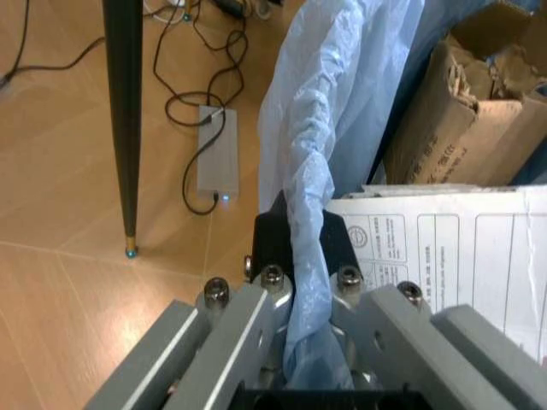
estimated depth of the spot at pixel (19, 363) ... 64.4 centimetres
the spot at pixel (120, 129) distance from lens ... 46.0 centimetres
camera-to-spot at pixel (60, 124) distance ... 84.6 centimetres
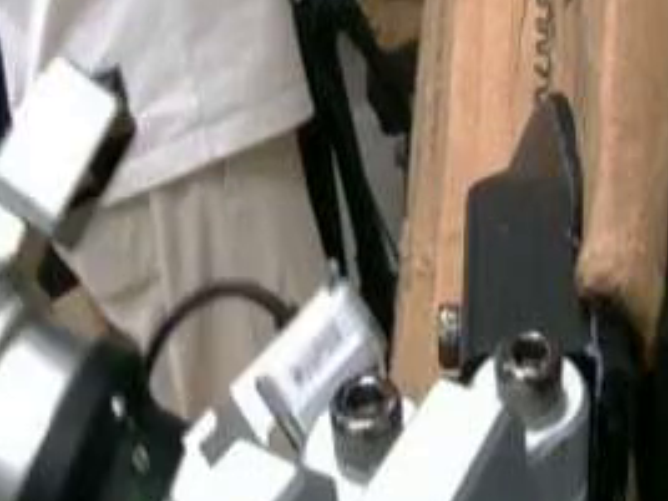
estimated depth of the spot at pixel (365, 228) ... 97.7 centimetres
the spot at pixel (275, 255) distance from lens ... 89.1 centimetres
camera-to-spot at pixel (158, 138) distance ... 85.8 centimetres
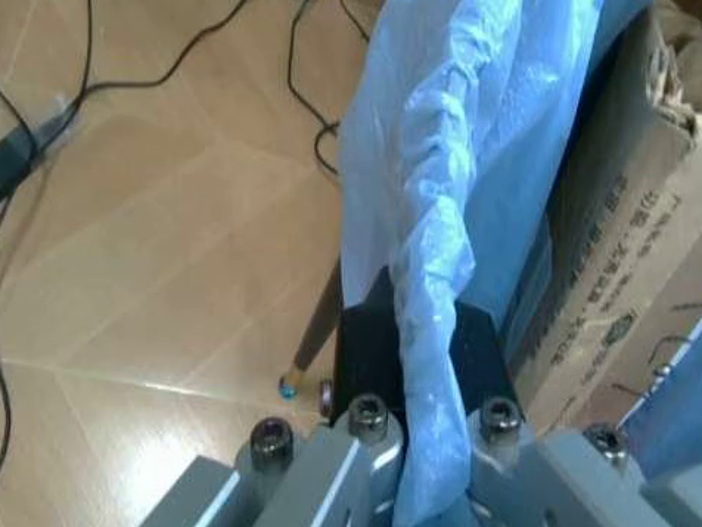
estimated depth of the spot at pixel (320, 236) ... 97.8 centimetres
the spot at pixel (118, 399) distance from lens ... 78.7 centimetres
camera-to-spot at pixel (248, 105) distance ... 103.6 centimetres
